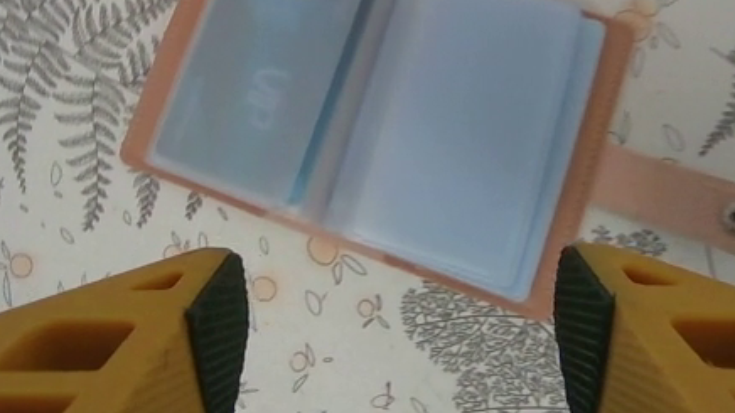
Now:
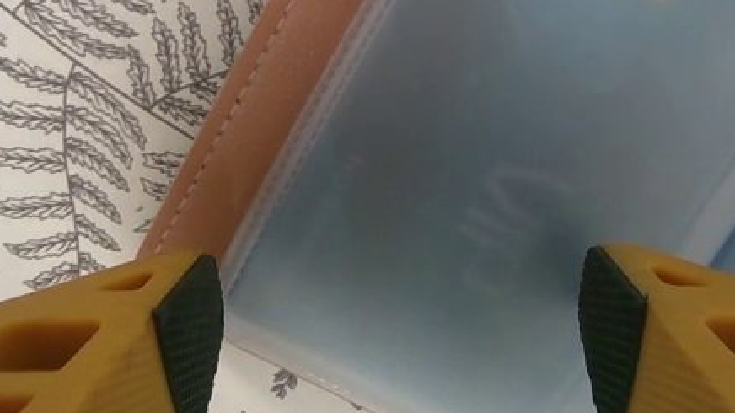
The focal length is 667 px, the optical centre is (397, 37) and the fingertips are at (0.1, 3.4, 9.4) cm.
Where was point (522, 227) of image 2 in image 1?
[271, 94]
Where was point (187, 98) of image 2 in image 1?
[141, 79]
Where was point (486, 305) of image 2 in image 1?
[263, 133]
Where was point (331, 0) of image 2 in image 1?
[188, 27]
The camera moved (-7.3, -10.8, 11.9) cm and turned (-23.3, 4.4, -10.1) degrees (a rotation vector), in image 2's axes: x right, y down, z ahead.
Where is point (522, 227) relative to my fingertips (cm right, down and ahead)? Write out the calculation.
Match in image 1: (271, 94)
Lens distortion: small
With the camera's turn undone = (271, 94) rotated by (23.3, -4.4, 10.1) degrees = (224, -216)
Disparity in y = -216 − 227 = -443 px
Pixels from centre = -216 − 37 = -253 px
Depth = (focal length × move down − pixels from centre × move ahead) ÷ disparity = (667 × (-10.8) − (-253) × 11.9) ÷ (-443) = (-7203.6 − (-3010.7)) ÷ (-443) = -4192.9 ÷ (-443) = 9.5 cm
Right of the camera = (x − centre x) × depth ÷ focal length = (522 − 397) × 9.5 ÷ 667 = 1.8 cm
Down from the camera = (y − centre y) × depth ÷ focal length = (227 − 37) × 9.5 ÷ 667 = 2.7 cm
Offset = (right, down, depth) − fingertips = (1.8, 2.7, 9.5) − (0.1, 3.4, 9.4) = (1.7, -0.7, 0.1) cm
Would closing now pinch that exact spot? yes
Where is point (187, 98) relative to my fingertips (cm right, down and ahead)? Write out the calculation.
Match in image 1: (141, 79)
Lens distortion: small
With the camera's turn undone = (141, 79) rotated by (23.3, -4.4, 10.1) degrees = (79, -262)
Disparity in y = -262 − 98 = -360 px
Pixels from centre = -262 − 37 = -299 px
Depth = (focal length × move down − pixels from centre × move ahead) ÷ disparity = (667 × (-10.8) − (-299) × 11.9) ÷ (-360) = (-7203.6 − (-3558.1)) ÷ (-360) = -3645.5 ÷ (-360) = 10.1 cm
Right of the camera = (x − centre x) × depth ÷ focal length = (187 − 397) × 10.1 ÷ 667 = -3.2 cm
Down from the camera = (y − centre y) × depth ÷ focal length = (98 − 37) × 10.1 ÷ 667 = 0.9 cm
Offset = (right, down, depth) − fingertips = (-3.2, 0.9, 10.1) − (0.1, 3.4, 9.4) = (-3.3, -2.5, 0.7) cm
Would closing now pinch that exact spot? no
